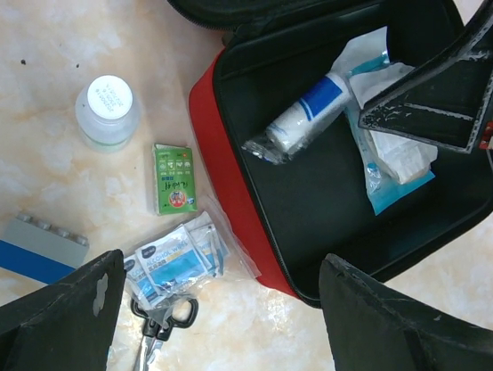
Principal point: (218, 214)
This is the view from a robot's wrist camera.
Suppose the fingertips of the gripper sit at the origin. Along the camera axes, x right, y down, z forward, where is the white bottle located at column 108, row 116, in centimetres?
(-7.1, -8.2, 9.9)
